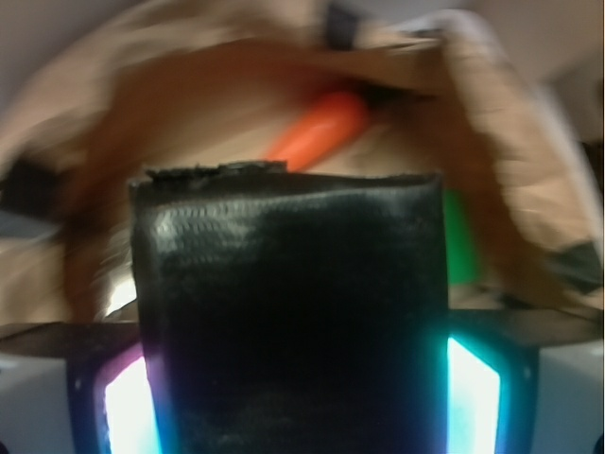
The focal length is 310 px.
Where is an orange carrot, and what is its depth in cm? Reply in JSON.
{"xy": [317, 132], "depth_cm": 19.1}
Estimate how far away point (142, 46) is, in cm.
12.7
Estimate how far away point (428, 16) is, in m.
0.200
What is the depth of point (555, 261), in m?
0.115
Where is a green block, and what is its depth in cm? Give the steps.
Pixel: (460, 246)
Opposite edges: (458, 197), (464, 284)
Size in the image = √((464 - 458)² + (284 - 197)²) = 87 px
True size ≈ 5.7 cm
Distance = focal length · true size / size in the image = 310 · 5.7 / 87 = 20.3 cm
